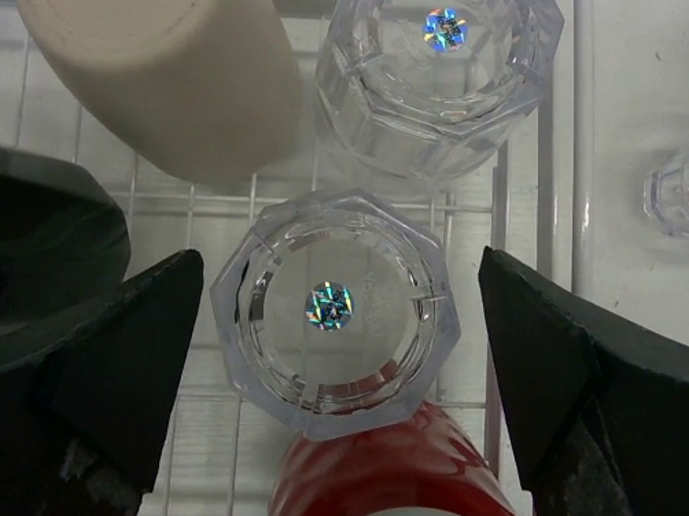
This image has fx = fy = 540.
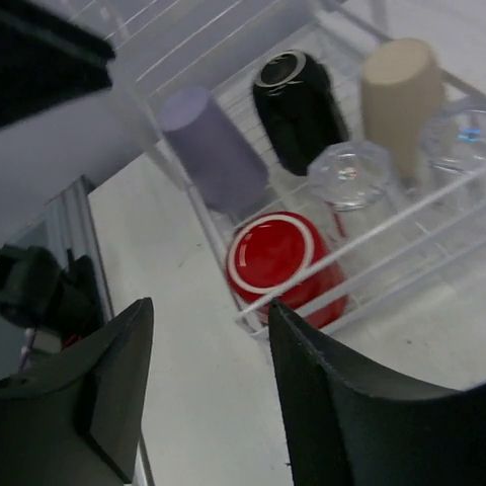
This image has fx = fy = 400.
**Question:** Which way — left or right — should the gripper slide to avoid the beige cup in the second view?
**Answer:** Left

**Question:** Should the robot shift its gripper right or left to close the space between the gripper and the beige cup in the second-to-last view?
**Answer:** Left

